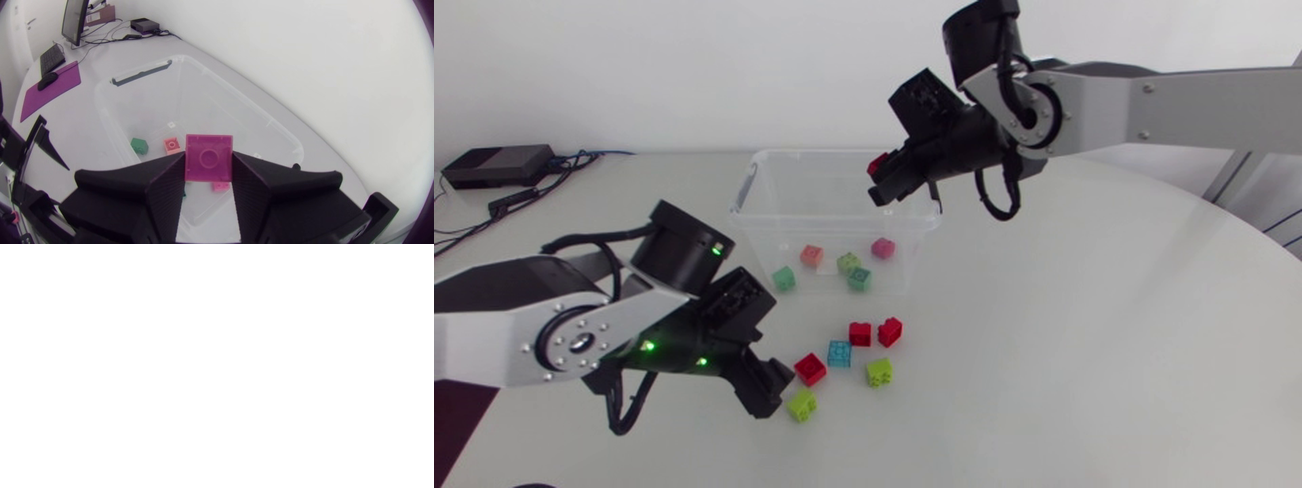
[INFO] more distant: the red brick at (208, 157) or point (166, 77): point (166, 77)
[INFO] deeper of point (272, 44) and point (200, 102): point (272, 44)
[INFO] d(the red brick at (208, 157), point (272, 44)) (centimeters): 51
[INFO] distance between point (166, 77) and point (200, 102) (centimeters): 8
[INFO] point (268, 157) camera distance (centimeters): 23
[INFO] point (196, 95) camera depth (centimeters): 30
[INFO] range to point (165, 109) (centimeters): 34
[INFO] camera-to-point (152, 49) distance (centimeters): 65
